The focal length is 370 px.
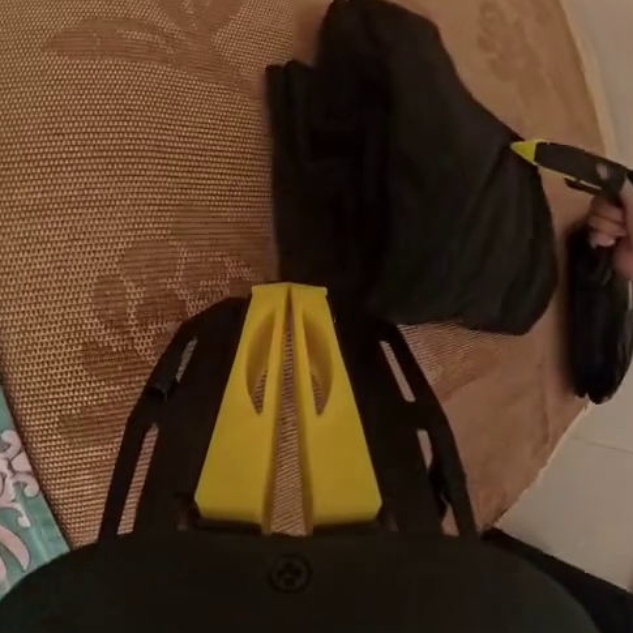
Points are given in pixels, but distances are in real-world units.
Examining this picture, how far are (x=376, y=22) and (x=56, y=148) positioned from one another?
0.203 m

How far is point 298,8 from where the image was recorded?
0.208m

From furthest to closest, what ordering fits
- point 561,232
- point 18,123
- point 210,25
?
point 561,232 > point 210,25 > point 18,123

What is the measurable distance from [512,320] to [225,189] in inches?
10.64

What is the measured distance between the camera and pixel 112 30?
14.5 centimetres

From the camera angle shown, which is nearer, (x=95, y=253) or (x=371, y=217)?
(x=95, y=253)

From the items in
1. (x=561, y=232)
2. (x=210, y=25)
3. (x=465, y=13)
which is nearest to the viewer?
(x=210, y=25)

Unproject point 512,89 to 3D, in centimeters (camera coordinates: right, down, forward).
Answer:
(25.8, -28.8, 38.2)

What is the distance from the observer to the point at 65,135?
140mm

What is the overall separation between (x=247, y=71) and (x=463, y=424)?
0.341 m

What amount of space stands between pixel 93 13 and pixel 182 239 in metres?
0.144

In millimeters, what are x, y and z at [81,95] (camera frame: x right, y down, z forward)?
(-119, -111, 142)

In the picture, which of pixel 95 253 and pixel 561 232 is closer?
pixel 95 253

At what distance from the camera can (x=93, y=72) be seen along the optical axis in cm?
14.4

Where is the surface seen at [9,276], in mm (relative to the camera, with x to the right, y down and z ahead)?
(-140, -17, 132)

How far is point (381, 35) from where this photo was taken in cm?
18.6

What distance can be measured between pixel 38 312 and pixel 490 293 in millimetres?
292

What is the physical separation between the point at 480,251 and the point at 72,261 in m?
0.247

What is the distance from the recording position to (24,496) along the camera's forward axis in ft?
0.436

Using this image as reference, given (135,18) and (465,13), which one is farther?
(465,13)

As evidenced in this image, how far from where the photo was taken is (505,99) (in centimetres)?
37.0

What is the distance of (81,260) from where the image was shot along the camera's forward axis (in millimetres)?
151

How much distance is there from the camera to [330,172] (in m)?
0.209
